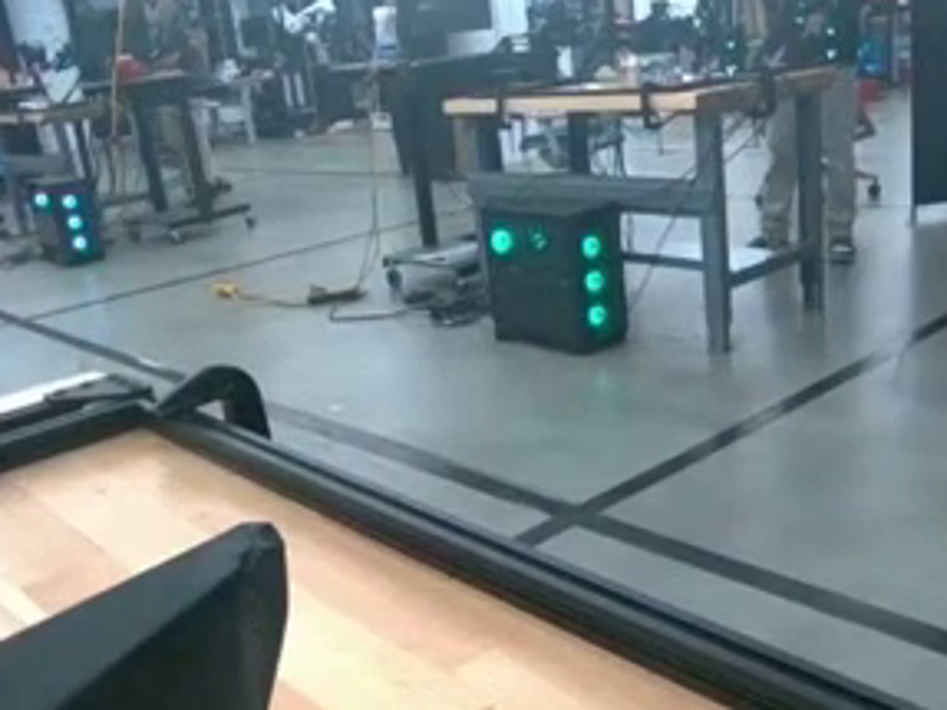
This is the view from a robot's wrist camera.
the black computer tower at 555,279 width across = 0.446 m.
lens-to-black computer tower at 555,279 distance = 3.444 m.
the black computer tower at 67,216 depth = 4.969 m.
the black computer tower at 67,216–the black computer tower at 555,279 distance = 2.816 m.
